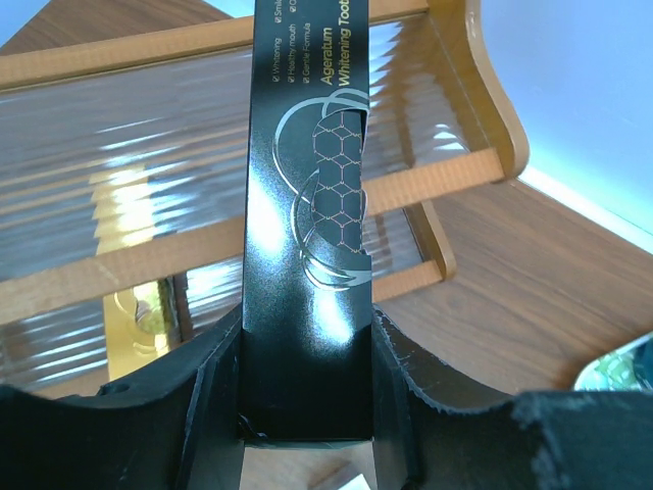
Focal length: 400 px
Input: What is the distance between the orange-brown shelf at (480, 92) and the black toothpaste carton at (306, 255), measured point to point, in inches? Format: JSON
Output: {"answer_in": 7.1}
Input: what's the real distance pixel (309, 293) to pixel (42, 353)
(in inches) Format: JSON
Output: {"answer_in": 11.8}
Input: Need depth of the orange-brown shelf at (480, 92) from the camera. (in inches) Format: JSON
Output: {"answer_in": 9.4}
